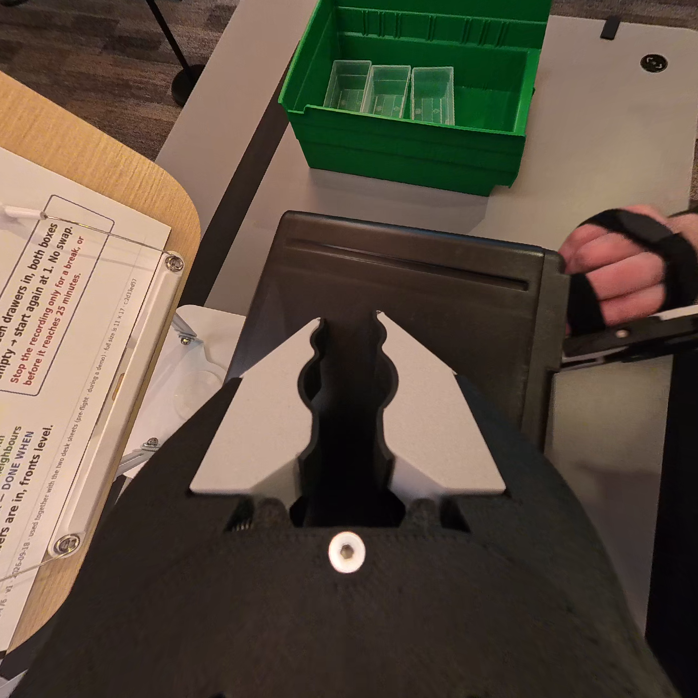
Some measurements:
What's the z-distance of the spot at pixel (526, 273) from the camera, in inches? Approx. 6.0 inches.
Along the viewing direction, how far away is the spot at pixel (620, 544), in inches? Approx. 11.8 inches.
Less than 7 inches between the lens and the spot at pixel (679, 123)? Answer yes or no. No.
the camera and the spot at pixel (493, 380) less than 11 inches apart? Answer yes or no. Yes.
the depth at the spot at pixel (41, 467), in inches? Approx. 7.1 inches.
